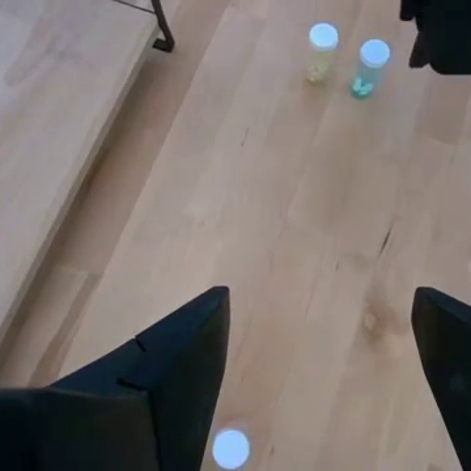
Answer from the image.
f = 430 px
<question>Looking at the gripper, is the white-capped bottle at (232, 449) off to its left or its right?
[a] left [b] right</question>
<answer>[a]</answer>
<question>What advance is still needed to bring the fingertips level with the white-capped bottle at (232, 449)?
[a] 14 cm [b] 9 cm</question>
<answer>[a]</answer>
